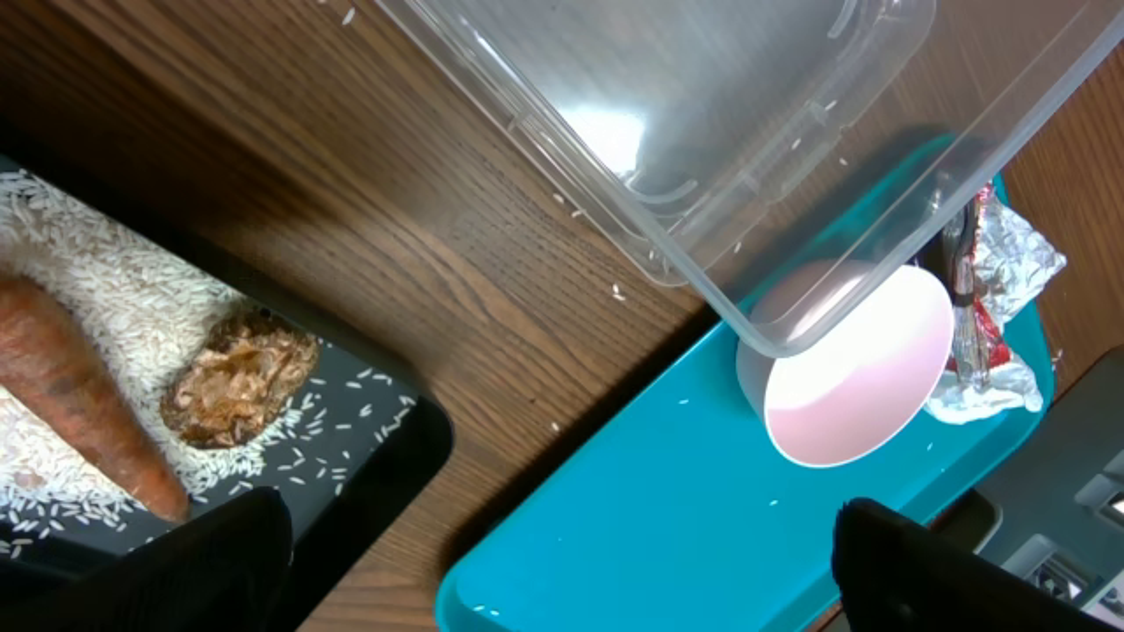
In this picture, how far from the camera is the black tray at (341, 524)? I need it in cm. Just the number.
27.4
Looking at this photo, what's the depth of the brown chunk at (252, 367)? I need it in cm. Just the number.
21.8
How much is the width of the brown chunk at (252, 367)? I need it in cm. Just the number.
3.6
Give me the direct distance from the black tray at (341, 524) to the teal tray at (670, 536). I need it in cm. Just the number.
20.9
